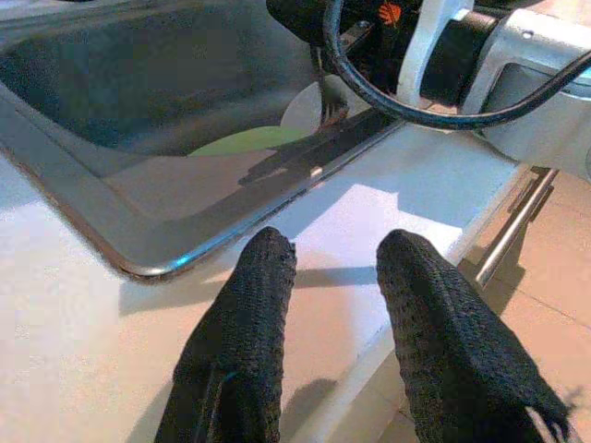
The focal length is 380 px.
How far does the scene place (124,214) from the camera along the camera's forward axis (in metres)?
0.159

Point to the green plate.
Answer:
[242, 140]

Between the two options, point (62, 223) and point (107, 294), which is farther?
point (62, 223)

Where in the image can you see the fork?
(331, 96)

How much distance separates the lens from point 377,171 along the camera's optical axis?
0.196 m

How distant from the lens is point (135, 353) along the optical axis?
0.121m

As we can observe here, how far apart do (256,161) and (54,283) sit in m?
0.104

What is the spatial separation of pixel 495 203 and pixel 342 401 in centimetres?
12.7

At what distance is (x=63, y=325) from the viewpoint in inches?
4.99

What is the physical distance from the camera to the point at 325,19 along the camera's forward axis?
13.5 cm

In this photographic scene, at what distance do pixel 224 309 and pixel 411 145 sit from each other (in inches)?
6.81

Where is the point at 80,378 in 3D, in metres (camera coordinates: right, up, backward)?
(-0.068, -0.049, -0.115)

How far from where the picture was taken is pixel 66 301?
13.3 centimetres

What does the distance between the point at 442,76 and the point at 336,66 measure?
83 mm

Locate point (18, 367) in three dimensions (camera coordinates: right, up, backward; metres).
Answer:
(-0.088, -0.046, -0.116)

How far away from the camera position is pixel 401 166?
20.0 centimetres

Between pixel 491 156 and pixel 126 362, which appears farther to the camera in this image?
pixel 491 156

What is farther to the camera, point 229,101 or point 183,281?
point 229,101

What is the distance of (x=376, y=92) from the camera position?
0.134m
